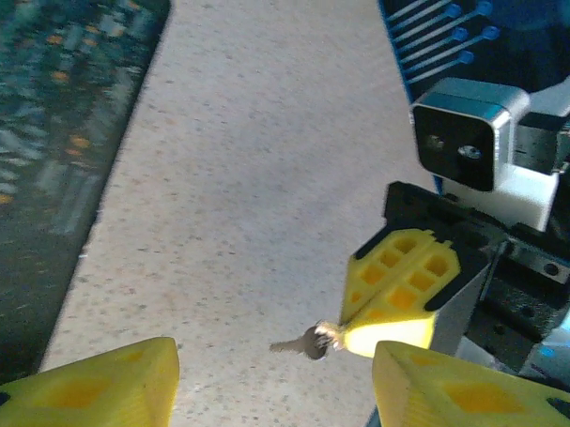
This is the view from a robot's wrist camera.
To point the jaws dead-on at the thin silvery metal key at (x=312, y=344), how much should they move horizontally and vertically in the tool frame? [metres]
To center the thin silvery metal key at (x=312, y=344) on the tool axis, the gripper moves 0.018 metres to the right and 0.057 metres down.

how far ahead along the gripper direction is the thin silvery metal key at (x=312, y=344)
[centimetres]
The fingertips would come level with the thin silvery metal key at (x=312, y=344) after a forward move of 6.1 centimetres.

